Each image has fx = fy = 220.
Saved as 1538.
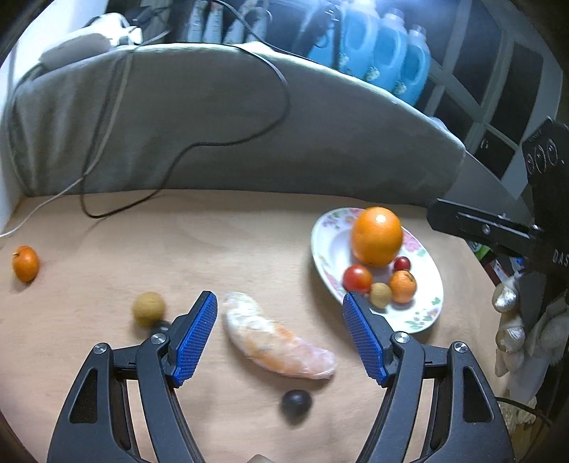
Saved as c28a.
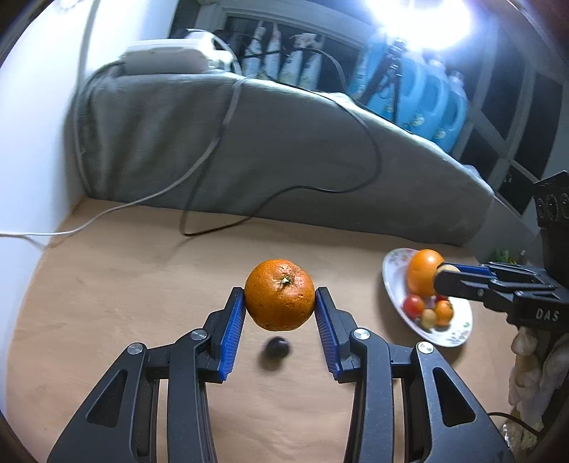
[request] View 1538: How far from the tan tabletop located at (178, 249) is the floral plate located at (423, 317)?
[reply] 0.265 metres
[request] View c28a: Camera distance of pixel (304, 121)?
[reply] 0.239 metres
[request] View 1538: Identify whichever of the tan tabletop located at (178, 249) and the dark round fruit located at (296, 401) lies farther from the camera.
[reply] the tan tabletop
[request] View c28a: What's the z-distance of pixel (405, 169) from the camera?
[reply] 0.291 metres
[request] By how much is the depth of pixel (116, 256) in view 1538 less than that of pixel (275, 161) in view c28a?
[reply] 0.095 metres
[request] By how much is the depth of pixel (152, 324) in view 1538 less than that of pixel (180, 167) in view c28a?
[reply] 0.123 metres
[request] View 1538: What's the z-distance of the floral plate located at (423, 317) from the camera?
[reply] 0.183 metres
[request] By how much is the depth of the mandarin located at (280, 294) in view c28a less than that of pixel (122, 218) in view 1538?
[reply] 0.107 metres
